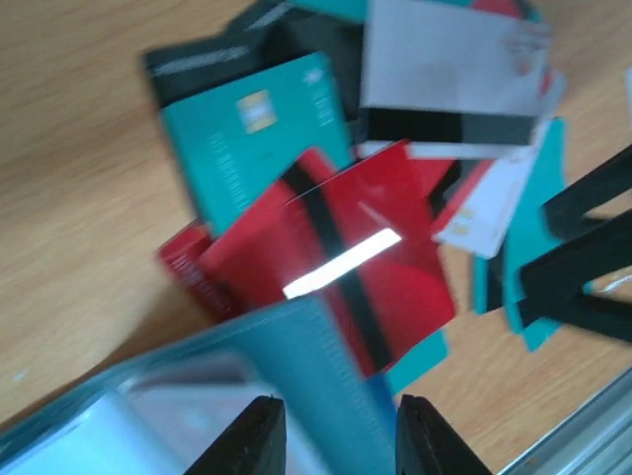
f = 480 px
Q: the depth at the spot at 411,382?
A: Approximately 21.7 cm
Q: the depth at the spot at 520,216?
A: Approximately 21.5 cm
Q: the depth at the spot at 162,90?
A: Approximately 14.1 cm
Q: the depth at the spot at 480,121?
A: Approximately 18.9 cm
